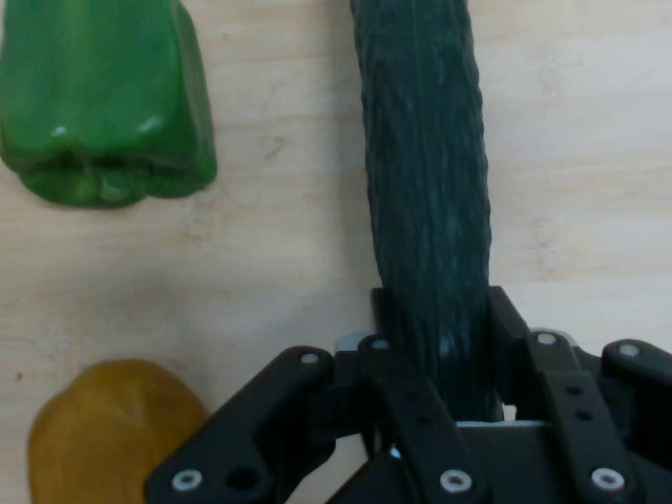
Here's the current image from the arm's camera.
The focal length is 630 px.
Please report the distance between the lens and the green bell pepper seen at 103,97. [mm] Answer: 189mm.
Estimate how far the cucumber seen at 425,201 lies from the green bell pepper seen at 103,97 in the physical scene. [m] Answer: roughly 0.099m
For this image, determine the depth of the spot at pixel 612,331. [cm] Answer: 22.3cm.
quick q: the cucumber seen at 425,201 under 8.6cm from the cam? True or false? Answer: False.
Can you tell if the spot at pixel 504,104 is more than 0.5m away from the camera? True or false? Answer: False.
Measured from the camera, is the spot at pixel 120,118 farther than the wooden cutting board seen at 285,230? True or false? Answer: False.
